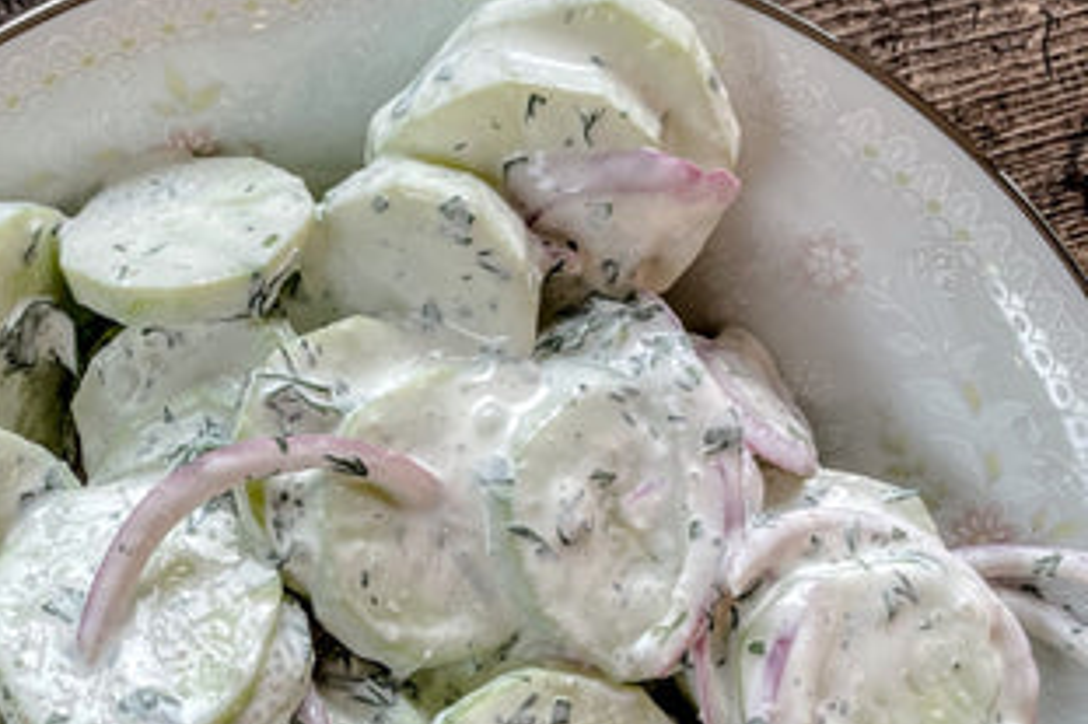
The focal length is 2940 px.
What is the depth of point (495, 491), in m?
0.357
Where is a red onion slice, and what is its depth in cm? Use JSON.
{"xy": [225, 480], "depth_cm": 35.0}
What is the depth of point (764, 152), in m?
0.378
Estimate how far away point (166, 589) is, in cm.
35.4
